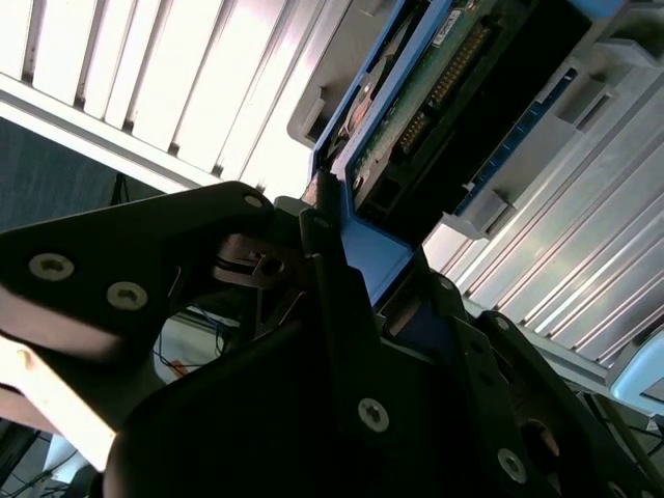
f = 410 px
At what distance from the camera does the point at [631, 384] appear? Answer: Approx. 43.9 centimetres
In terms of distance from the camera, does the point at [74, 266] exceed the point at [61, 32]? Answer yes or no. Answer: No
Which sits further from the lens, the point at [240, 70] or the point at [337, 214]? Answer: The point at [240, 70]
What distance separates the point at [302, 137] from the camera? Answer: Approx. 33.5 centimetres
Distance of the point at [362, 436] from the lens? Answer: Approx. 6.1 centimetres
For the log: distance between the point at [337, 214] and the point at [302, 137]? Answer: Approx. 22.1 centimetres
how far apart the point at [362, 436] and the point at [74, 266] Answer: Approx. 5.5 centimetres
